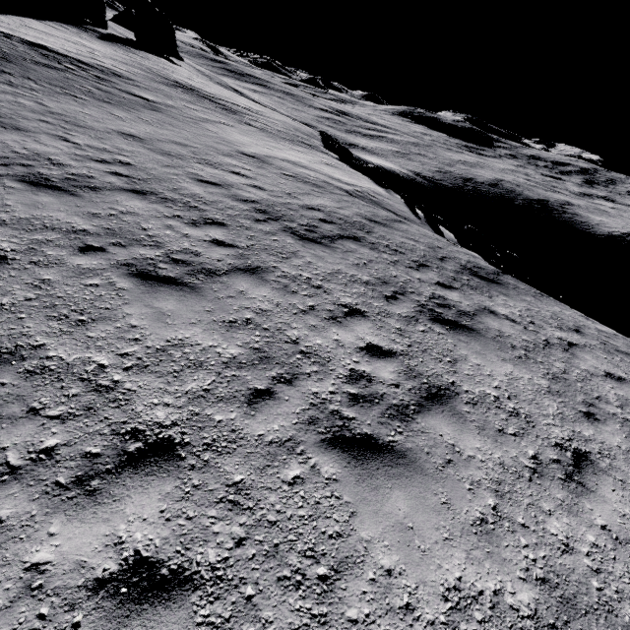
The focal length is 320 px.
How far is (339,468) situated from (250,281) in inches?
148

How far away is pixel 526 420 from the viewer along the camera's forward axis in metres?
5.02

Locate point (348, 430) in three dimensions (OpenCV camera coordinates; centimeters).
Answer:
(43, 145, 396)

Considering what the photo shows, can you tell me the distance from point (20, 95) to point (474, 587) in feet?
57.3

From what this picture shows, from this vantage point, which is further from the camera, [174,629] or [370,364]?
[370,364]

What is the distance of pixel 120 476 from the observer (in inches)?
113

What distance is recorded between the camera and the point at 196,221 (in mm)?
7414

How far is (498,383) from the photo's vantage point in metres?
5.62

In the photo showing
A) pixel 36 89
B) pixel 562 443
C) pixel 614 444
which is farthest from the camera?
pixel 36 89

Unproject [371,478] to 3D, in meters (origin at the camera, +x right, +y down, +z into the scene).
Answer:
(0.63, 1.84, 3.53)

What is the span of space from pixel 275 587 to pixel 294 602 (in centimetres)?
19

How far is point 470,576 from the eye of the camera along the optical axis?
302 centimetres

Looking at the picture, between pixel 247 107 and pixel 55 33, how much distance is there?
14465mm

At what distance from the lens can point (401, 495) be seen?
11.4 feet

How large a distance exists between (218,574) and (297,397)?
199 cm

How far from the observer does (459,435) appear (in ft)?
14.4

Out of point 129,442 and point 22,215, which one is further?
point 22,215

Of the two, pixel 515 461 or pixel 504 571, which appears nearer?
pixel 504 571

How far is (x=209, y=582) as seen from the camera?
2479 millimetres

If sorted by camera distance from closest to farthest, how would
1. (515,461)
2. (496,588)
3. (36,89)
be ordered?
(496,588) → (515,461) → (36,89)

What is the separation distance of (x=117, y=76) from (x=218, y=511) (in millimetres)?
25455

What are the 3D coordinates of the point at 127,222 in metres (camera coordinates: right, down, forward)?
(-3.87, -1.90, 6.50)

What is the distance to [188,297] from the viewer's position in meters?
5.15
